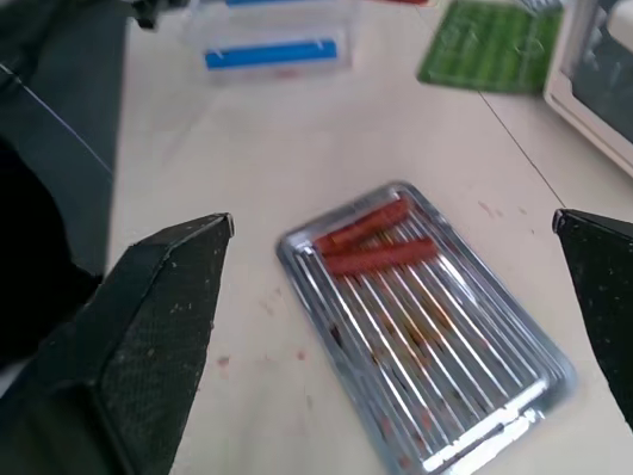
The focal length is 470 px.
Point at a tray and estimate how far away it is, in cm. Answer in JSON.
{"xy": [496, 408], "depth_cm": 30.8}
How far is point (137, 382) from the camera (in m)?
0.062
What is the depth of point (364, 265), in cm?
37.7
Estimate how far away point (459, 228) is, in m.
0.406
